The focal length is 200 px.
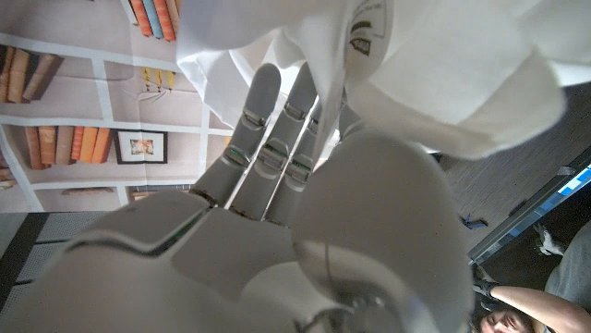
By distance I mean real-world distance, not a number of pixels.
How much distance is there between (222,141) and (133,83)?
0.724 ft

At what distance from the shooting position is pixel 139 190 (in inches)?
23.05

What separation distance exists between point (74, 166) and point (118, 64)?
0.27m

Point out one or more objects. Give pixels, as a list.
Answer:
- cloth (443, 73)

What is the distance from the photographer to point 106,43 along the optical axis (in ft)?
1.27

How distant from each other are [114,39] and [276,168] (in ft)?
1.64

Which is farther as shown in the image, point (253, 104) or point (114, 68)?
point (114, 68)

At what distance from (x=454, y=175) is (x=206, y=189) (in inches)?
90.08

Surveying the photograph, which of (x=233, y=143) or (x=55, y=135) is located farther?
(x=55, y=135)

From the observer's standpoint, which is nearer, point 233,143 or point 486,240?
point 233,143

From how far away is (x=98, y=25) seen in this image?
370 mm

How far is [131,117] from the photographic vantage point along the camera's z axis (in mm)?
474

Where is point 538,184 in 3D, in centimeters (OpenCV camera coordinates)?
(180.6, 7.3, 154.5)

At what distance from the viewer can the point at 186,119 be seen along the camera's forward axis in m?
0.52

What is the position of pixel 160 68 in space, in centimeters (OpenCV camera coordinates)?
(-30.0, -20.9, 44.1)

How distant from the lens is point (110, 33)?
383mm

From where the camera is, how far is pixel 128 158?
0.53 metres

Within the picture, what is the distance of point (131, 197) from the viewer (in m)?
0.59
